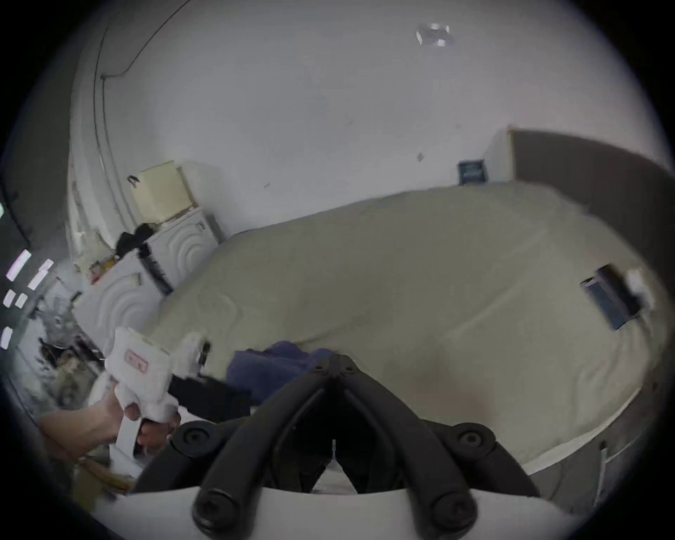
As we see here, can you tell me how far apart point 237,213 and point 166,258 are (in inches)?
25.47

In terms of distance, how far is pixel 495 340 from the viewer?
234 millimetres

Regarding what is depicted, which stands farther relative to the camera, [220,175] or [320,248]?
[220,175]

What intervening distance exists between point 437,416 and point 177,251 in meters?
1.52

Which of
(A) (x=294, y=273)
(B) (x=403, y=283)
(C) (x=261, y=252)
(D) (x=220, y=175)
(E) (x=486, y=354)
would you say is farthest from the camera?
(D) (x=220, y=175)

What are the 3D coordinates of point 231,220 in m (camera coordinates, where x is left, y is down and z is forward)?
(0.866, -0.408, 1.447)

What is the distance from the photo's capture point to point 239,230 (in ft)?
4.89

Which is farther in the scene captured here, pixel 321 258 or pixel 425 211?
pixel 425 211

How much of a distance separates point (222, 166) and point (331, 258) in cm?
125.6

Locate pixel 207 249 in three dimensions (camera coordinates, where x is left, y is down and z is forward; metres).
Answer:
(0.997, -0.164, 1.324)

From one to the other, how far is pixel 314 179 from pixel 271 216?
1.415ft

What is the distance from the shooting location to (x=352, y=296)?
425 mm

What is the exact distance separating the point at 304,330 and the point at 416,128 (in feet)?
3.72

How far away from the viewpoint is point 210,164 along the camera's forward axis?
1.19m

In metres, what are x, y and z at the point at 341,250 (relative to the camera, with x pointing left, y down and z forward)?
(-0.013, -0.062, 0.622)

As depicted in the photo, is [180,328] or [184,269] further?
[184,269]

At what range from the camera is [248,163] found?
3.780 feet

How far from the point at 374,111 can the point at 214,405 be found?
127.2 centimetres

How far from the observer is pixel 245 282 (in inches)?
25.46

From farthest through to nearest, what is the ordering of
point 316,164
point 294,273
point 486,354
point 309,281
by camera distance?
point 316,164 → point 294,273 → point 309,281 → point 486,354

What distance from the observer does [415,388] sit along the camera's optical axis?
232 millimetres

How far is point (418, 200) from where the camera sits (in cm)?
84.0

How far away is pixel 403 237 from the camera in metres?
0.58
